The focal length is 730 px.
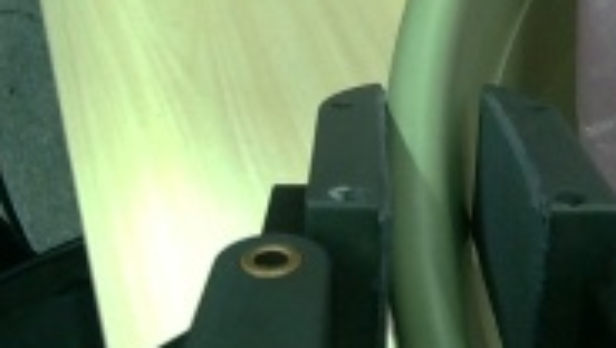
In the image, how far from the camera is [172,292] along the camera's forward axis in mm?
315

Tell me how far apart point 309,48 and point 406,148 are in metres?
0.256

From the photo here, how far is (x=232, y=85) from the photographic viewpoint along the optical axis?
1.139ft

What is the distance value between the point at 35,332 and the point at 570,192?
0.414 meters

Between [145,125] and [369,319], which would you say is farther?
[145,125]

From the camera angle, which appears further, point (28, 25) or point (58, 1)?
point (28, 25)

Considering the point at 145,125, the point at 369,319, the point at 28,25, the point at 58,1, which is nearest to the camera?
the point at 369,319

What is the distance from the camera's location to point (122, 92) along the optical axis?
36.3cm

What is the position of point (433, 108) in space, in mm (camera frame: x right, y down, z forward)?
(17, -9, 99)

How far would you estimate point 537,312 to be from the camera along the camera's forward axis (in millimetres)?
76

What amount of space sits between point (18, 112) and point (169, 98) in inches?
39.34

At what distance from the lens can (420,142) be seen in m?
0.096

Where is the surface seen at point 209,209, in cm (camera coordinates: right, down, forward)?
(-4.2, 1.5, 32.6)

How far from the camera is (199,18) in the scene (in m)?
0.369

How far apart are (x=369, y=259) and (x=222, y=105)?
0.275m

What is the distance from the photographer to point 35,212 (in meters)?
1.176

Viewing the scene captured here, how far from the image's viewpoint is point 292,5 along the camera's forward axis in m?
0.357

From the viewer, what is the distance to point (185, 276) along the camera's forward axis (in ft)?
1.038

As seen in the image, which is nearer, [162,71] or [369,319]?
[369,319]

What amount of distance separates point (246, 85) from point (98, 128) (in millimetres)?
75

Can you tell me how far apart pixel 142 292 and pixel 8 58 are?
112.2cm

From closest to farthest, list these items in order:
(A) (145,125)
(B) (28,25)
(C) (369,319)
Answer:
(C) (369,319) → (A) (145,125) → (B) (28,25)

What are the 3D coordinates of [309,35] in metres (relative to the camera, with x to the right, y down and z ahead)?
(0.001, -0.067, 0.347)
